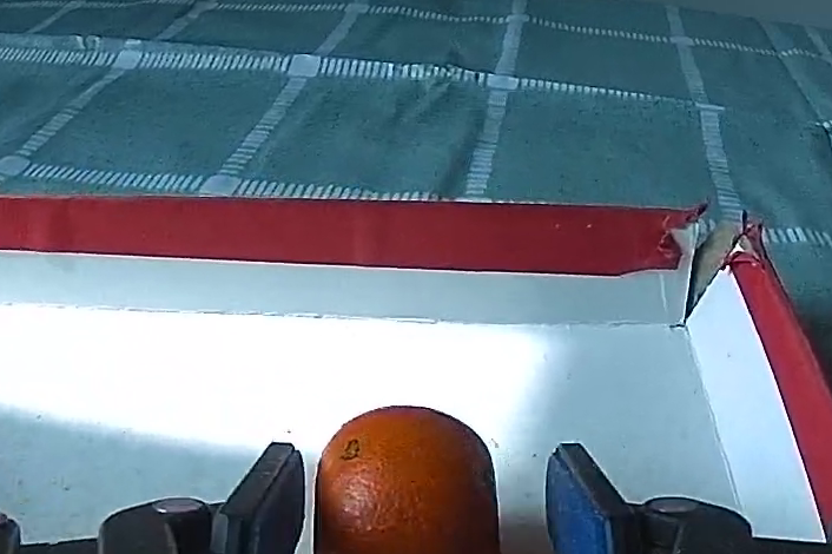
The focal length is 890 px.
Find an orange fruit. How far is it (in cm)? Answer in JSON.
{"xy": [407, 523], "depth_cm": 12.1}
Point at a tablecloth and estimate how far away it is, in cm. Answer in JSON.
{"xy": [318, 105], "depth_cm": 36.5}
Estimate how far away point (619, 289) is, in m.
0.24
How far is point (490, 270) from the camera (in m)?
0.23
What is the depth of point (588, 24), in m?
0.47
